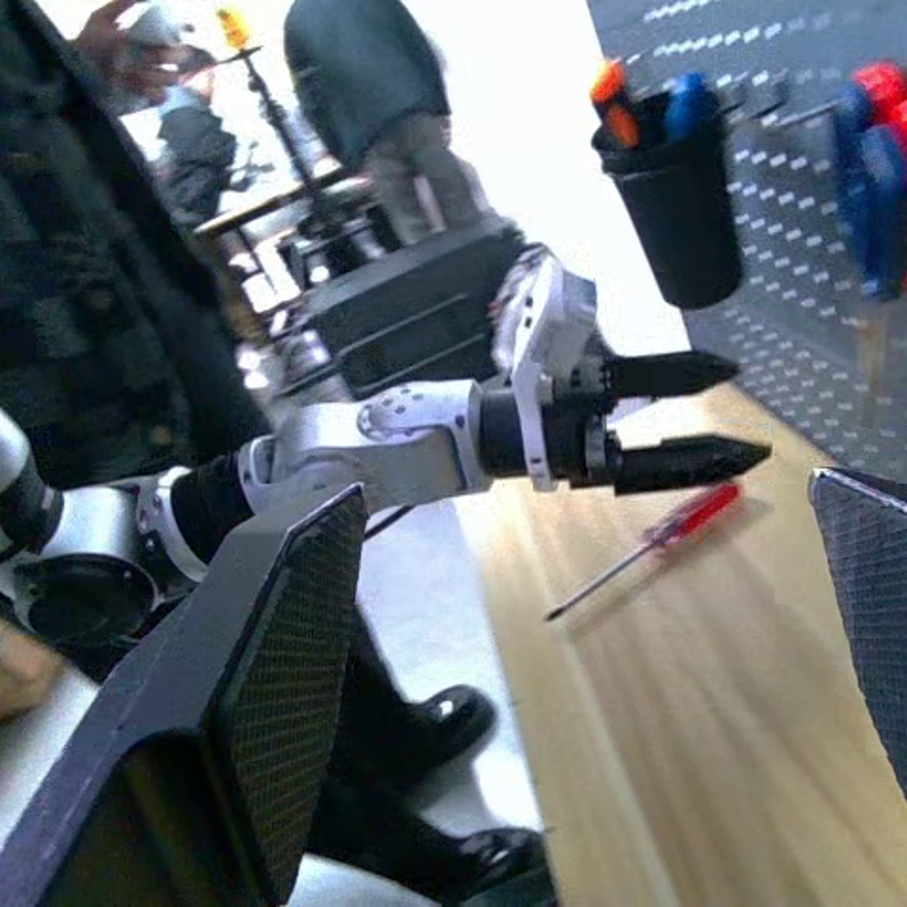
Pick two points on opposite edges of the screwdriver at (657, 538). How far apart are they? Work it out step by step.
Real size ~ 15.0 cm
Edge pixels: (573, 595), (738, 485)
Apparent size = sqrt((738 - 573)**2 + (595 - 485)**2) = 198 px
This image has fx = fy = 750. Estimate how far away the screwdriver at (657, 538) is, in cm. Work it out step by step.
Depth = focal length * real size / apparent size = 750 * 15.0 / 198 = 56.8 cm
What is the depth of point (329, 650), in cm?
8.5
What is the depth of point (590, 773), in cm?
43.0
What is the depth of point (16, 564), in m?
0.364
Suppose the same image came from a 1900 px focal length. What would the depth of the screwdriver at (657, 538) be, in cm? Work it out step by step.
Depth = focal length * real size / apparent size = 1900 * 15.0 / 198 = 143.9 cm
